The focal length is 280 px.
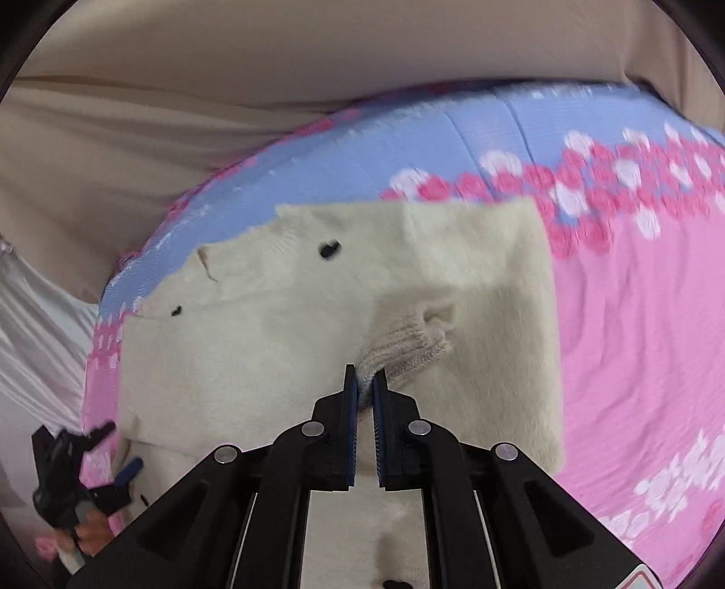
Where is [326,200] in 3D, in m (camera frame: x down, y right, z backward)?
(-0.108, -0.040, -0.274)

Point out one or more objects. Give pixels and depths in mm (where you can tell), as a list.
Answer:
- cream fuzzy knit sweater (281,335): 220 mm
- pale blue striped band (468,136)

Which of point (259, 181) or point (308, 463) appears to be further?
point (259, 181)

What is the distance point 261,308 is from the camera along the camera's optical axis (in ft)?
0.791

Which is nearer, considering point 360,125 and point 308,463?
point 308,463

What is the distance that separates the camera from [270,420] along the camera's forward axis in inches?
7.57

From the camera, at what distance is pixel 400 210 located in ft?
0.687

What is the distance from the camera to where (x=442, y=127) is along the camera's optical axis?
249 millimetres

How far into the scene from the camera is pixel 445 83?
29.9 cm

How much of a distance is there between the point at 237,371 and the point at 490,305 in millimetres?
205

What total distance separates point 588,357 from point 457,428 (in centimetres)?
9.9

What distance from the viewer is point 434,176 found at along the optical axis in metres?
0.235

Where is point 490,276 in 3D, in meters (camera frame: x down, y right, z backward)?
(-0.018, 0.078, -0.162)

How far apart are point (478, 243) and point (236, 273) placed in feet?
0.773

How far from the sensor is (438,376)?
0.496ft

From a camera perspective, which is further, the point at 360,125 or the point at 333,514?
the point at 360,125

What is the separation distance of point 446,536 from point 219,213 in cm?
42.7

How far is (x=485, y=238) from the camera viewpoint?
0.560ft
